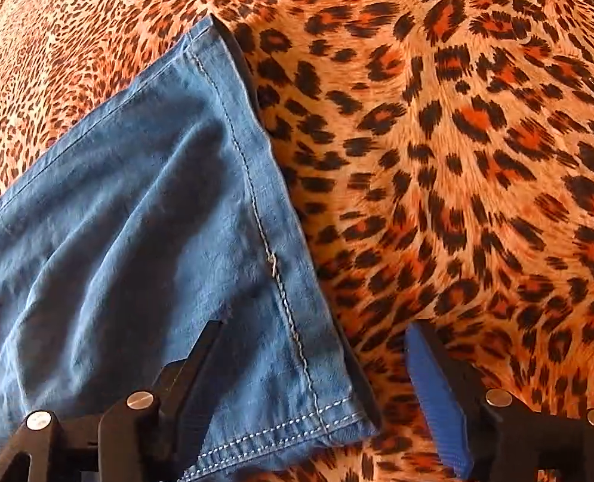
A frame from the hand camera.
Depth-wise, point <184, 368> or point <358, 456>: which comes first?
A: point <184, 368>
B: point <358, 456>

A

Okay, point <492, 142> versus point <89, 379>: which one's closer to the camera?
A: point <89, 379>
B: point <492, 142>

B

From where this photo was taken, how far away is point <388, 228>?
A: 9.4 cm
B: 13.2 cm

B

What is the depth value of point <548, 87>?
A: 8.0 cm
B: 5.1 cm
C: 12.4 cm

C

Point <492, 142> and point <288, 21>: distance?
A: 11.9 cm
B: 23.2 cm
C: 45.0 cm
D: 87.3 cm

A

